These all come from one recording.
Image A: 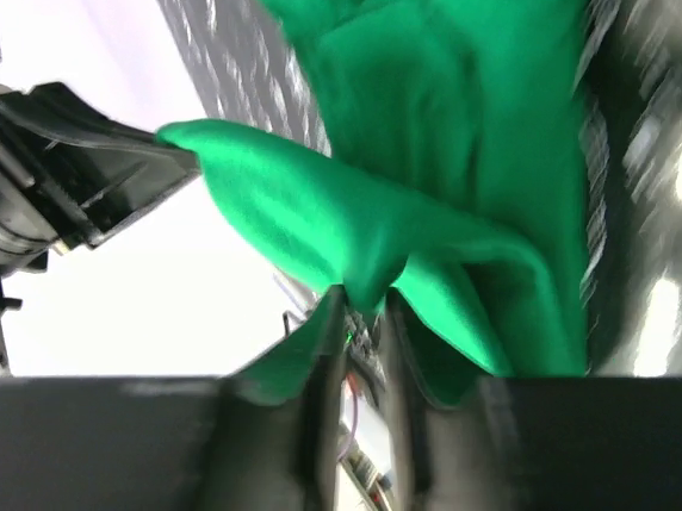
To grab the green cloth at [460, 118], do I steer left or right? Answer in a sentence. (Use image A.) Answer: Relative to the end effector, the green cloth at [460, 118] falls on the right.
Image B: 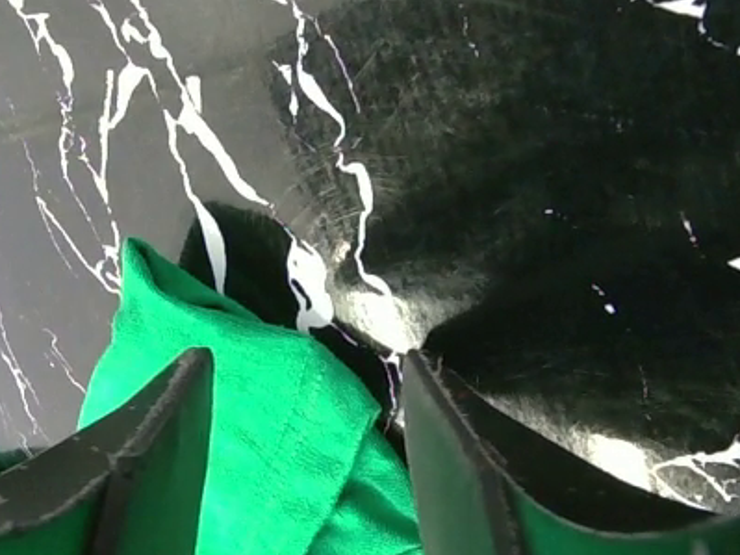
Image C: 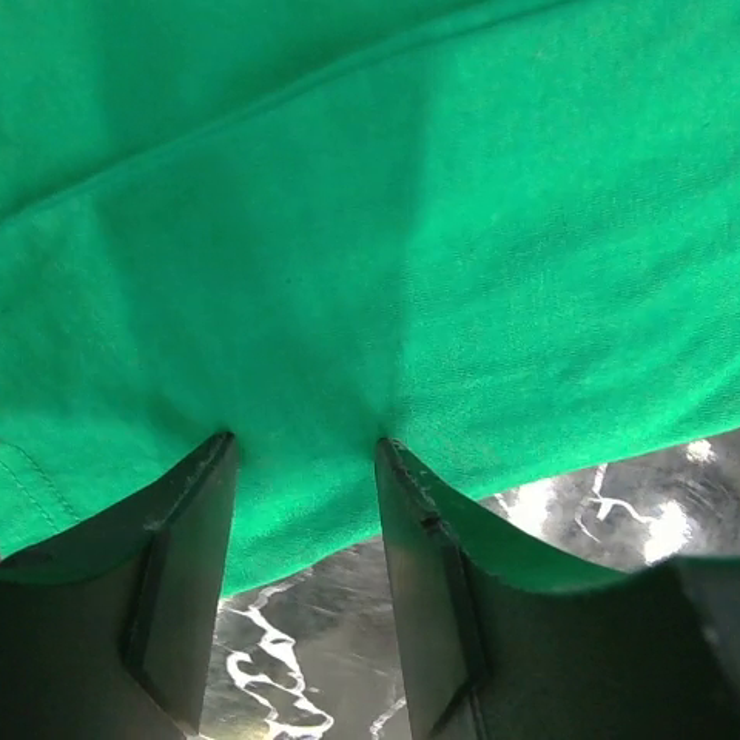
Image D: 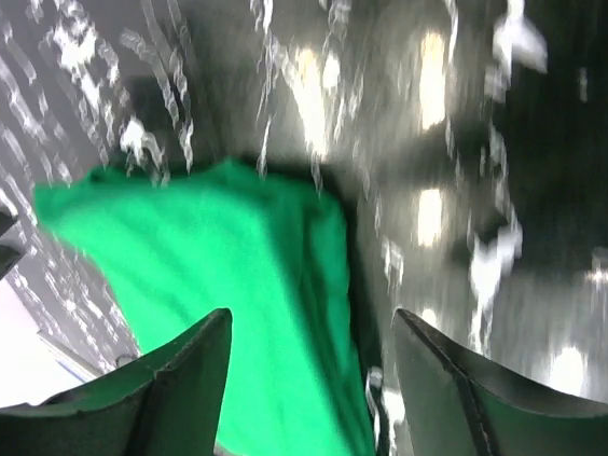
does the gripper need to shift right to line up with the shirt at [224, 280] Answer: Nope.
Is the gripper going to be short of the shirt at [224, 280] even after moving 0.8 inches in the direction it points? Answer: Yep.
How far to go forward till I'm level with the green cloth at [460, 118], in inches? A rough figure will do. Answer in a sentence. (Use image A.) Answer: The fingertips would draw level with the green cloth at [460, 118] after a forward move of 3 inches.
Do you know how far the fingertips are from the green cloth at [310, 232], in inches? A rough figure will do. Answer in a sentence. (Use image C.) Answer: The gap between the jaw tips and the green cloth at [310, 232] is about 2 inches.
